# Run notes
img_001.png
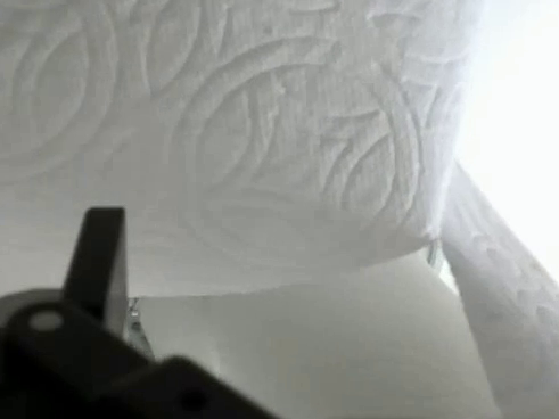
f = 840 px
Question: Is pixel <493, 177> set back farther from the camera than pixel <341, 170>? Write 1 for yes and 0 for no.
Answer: 1

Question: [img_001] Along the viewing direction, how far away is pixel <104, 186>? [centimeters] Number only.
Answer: 19.0

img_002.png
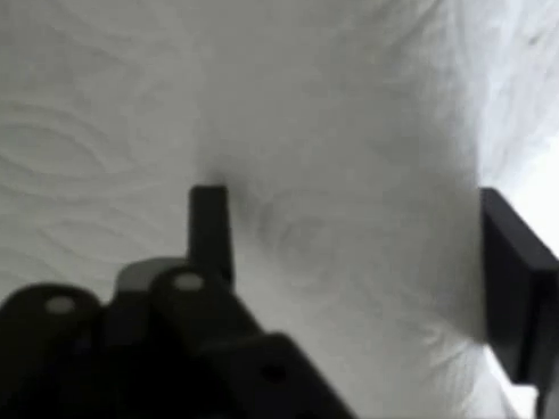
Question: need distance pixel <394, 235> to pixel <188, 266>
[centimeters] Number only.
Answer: 5.9

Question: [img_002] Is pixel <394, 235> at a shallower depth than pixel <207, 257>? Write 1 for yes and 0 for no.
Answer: 0

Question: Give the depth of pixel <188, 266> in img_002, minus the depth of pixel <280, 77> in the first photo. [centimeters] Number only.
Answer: -5.9

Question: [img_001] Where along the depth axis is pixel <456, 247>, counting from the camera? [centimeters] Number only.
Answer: 20.9

